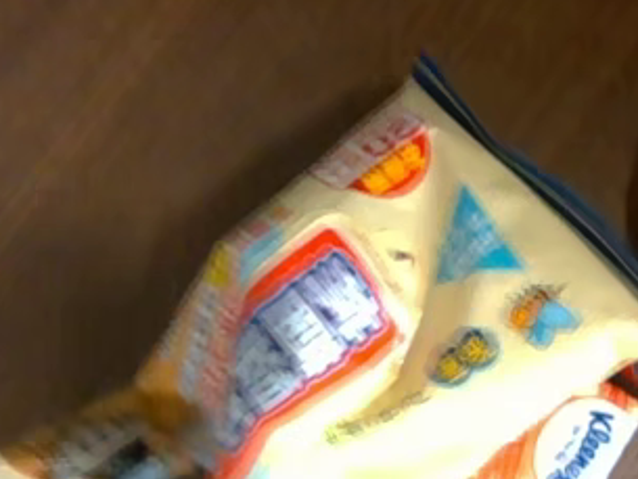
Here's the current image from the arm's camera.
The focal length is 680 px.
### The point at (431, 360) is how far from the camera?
Estimated at 19.4 cm.

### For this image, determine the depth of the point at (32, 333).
It's roughly 26.9 cm from the lens.

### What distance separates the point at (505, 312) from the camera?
Roughly 18.8 cm.

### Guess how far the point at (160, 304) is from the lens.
I'd estimate 26.5 cm.

